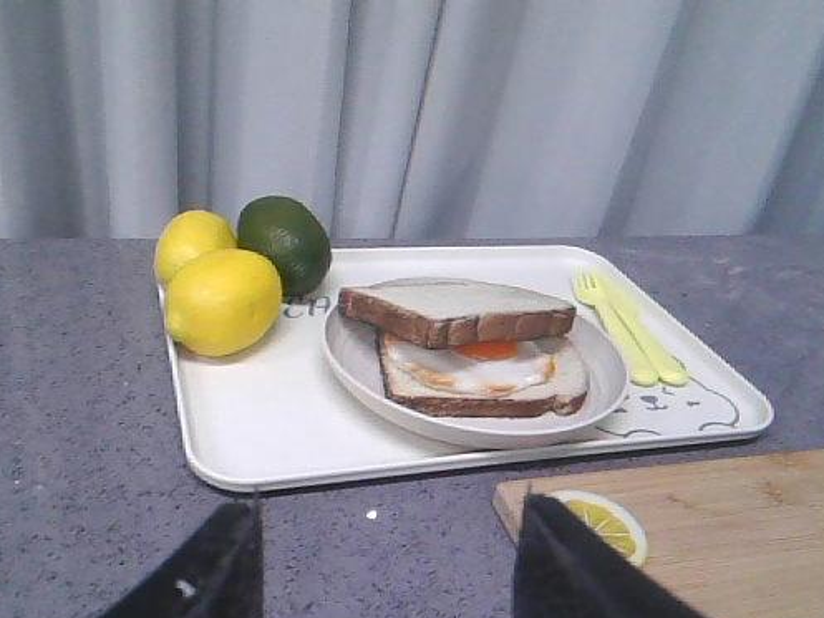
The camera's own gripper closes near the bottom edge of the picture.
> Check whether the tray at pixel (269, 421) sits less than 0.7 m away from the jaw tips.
yep
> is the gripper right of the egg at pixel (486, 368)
nope
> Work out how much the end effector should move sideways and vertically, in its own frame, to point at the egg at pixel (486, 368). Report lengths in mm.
68 mm right, 107 mm down
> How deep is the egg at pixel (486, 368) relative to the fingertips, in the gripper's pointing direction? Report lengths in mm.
372 mm
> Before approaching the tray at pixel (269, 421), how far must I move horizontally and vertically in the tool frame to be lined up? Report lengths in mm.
63 mm left, 128 mm down
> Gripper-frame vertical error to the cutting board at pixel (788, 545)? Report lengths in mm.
169 mm down
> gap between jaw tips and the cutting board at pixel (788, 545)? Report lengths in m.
0.385 m
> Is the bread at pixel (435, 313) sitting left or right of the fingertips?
right
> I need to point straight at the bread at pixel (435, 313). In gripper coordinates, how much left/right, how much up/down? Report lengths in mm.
34 mm right, 67 mm down
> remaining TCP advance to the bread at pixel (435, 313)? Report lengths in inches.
14.1 in
